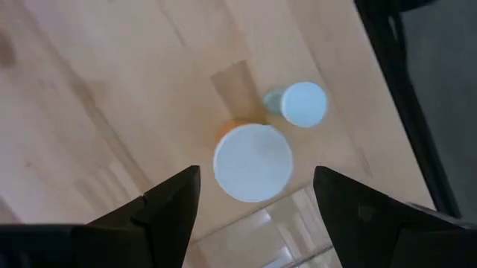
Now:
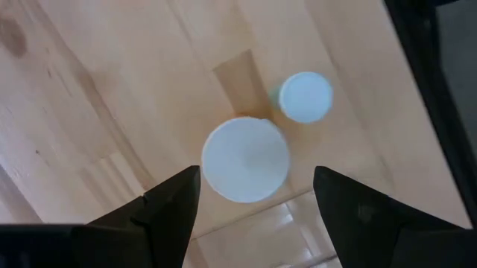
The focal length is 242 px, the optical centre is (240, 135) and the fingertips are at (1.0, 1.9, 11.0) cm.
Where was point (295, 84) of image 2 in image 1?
[295, 93]
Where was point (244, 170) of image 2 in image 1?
[253, 172]
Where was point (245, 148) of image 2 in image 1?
[254, 153]
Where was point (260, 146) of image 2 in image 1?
[267, 150]
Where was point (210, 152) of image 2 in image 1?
[222, 158]
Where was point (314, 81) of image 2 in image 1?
[312, 90]
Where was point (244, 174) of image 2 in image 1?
[253, 176]
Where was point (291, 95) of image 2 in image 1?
[292, 103]
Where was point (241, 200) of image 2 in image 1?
[247, 200]
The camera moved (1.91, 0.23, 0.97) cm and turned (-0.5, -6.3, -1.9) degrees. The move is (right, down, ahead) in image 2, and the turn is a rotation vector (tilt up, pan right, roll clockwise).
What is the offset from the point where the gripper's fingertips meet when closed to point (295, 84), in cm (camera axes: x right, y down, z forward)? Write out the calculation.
Match in image 1: (295, 93)
Lens distortion: small
With the camera's turn undone = (295, 93) rotated by (0.5, 6.3, 1.9) degrees = (325, 92)
Disparity in x = 325 - 295 = 30 px
Pixels from centre = 325 - 240 = 85 px
Depth = (focal length · move right - pixels from centre · move ahead) / disparity = (242 · 1.91 - 85 · 0.97) / 30 = (462.22 - 82.45) / 30 = 379.77 / 30 = 12.7 cm
Right of the camera = (x - centre x) · depth / focal length = (295 - 240) · 12.7 / 242 = 2.9 cm
Down from the camera = (y - centre y) · depth / focal length = (84 - 135) · 12.7 / 242 = -2.7 cm
From the fingertips = (right, down, depth) - fingertips = (2.9, -2.7, 12.7) - (1.0, 1.9, 11.0) = (1.9, -4.6, 1.7) cm
Between the fingers? no
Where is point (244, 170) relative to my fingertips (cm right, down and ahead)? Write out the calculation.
Match in image 1: (253, 172)
Lens distortion: small
With the camera's turn undone = (253, 172) rotated by (0.5, 6.3, 1.9) degrees = (279, 171)
Disparity in x = 279 - 244 = 35 px
Pixels from centre = 279 - 240 = 39 px
Depth = (focal length · move right - pixels from centre · move ahead) / disparity = (242 · 1.91 - 39 · 0.97) / 35 = (462.22 - 37.83) / 35 = 424.39 / 35 = 12.1 cm
Right of the camera = (x - centre x) · depth / focal length = (244 - 240) · 12.1 / 242 = 0.2 cm
Down from the camera = (y - centre y) · depth / focal length = (170 - 135) · 12.1 / 242 = 1.8 cm
From the fingertips = (right, down, depth) - fingertips = (0.2, 1.8, 12.1) - (1.0, 1.9, 11.0) = (-0.8, -0.1, 1.1) cm
Between the fingers? maybe
